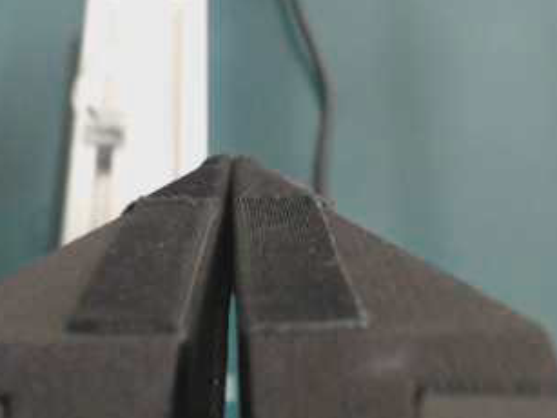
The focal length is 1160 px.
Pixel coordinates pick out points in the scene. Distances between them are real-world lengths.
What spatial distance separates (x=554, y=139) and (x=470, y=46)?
0.074 metres

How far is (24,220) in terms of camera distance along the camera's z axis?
20.35 inches

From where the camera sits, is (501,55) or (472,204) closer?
(472,204)

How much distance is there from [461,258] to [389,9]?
17.0 cm

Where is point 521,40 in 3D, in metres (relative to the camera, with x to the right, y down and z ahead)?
(0.130, -0.090, 0.616)

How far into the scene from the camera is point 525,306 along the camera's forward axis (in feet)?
1.652

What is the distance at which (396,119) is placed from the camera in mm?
573

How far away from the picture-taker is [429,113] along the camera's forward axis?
0.577 m

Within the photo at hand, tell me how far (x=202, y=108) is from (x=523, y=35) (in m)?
0.193

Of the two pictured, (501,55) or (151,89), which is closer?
(151,89)

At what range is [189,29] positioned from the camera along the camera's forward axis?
57.5 cm

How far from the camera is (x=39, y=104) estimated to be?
1.851ft

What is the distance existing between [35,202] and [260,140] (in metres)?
0.111

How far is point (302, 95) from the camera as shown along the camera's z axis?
579mm

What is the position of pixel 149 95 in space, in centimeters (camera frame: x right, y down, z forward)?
(-6.1, -5.4, 54.5)

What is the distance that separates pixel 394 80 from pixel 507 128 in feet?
0.203

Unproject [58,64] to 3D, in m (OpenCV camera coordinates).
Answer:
(-0.112, -0.073, 0.583)

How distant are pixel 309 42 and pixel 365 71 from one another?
0.035 m

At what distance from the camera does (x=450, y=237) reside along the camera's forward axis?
1.725 ft

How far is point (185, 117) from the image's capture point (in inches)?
20.95
